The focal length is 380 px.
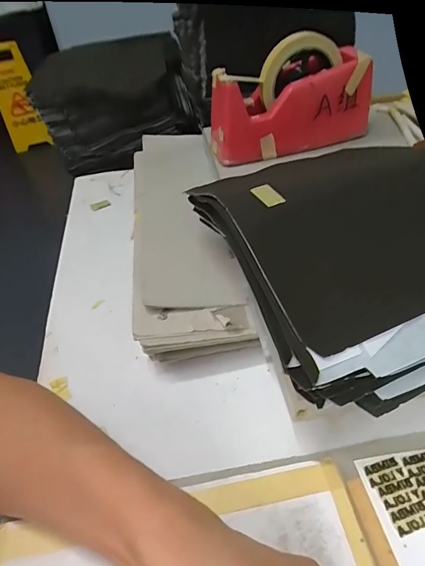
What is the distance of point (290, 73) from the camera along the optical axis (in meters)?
0.457

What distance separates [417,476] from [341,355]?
118 millimetres

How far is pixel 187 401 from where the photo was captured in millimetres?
331

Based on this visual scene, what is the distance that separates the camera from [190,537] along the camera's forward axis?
0.182 meters

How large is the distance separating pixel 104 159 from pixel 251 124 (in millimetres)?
264

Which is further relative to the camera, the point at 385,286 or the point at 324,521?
the point at 385,286

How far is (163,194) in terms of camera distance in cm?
46.1

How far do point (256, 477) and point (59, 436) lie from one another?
13.9 cm

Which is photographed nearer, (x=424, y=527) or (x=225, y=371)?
(x=424, y=527)

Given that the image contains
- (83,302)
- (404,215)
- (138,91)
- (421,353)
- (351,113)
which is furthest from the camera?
(138,91)

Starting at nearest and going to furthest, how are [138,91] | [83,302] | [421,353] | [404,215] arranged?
1. [421,353]
2. [404,215]
3. [83,302]
4. [138,91]

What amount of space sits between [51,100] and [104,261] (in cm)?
26.0

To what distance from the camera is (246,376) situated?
1.133 feet

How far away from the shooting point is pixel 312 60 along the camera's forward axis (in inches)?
18.19

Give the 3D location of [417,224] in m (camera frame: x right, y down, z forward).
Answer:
(0.169, -0.048, 0.317)

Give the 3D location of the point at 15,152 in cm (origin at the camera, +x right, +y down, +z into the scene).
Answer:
(-101.7, -67.1, 197.8)

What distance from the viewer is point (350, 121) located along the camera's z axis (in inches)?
19.12

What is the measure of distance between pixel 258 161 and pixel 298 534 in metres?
0.395

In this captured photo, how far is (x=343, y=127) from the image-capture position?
1.603 ft

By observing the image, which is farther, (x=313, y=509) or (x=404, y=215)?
(x=404, y=215)

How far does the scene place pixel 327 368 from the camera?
0.235m

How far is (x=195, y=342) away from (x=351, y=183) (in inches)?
7.31

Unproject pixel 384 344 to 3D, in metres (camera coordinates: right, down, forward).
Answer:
(0.112, 0.040, 0.249)
